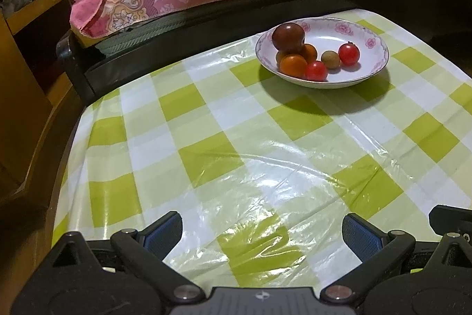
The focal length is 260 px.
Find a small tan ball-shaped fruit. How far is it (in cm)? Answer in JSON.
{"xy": [330, 59], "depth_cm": 31.0}
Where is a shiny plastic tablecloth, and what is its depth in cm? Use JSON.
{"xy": [225, 136], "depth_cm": 27.8}
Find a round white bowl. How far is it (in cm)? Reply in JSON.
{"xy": [371, 60], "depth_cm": 31.4}
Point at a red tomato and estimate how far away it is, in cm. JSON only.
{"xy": [316, 71], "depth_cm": 29.0}
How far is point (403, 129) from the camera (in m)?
0.253
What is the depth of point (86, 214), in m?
0.208
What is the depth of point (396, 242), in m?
0.083
